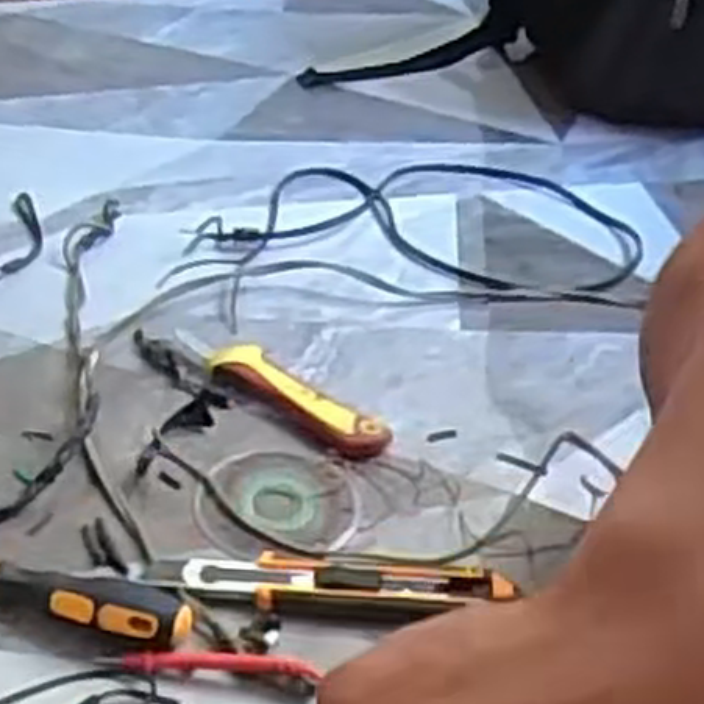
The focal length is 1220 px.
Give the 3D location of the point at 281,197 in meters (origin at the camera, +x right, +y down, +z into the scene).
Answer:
(-0.057, -0.122, 0.966)

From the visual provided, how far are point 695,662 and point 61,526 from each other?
0.494 m

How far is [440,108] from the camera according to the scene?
1146 millimetres

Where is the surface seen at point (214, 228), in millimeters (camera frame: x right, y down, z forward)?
(-104, -92, 909)

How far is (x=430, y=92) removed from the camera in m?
1.188

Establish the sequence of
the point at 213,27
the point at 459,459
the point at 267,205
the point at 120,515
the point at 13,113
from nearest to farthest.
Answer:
the point at 120,515 → the point at 459,459 → the point at 267,205 → the point at 13,113 → the point at 213,27

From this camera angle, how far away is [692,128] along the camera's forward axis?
3.790 ft

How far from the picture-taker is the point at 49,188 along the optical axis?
3.134ft

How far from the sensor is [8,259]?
2.811 feet

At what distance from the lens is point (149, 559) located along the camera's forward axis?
64.3 cm

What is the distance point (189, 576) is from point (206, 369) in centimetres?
18.3

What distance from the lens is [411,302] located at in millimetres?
867

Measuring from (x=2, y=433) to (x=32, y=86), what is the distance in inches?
19.46

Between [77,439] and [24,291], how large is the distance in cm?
19.0

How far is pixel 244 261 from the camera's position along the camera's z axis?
0.882m

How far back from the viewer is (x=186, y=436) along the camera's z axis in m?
0.735

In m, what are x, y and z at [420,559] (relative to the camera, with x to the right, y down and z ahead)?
(0.036, 0.112, 0.659)

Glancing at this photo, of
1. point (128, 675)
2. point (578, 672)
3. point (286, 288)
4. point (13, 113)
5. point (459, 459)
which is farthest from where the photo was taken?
point (13, 113)

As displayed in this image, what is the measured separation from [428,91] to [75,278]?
47.6 cm

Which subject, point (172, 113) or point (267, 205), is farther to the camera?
point (172, 113)

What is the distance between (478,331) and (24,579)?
38.0 centimetres

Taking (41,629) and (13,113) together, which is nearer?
(41,629)

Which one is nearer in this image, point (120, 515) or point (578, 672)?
point (578, 672)
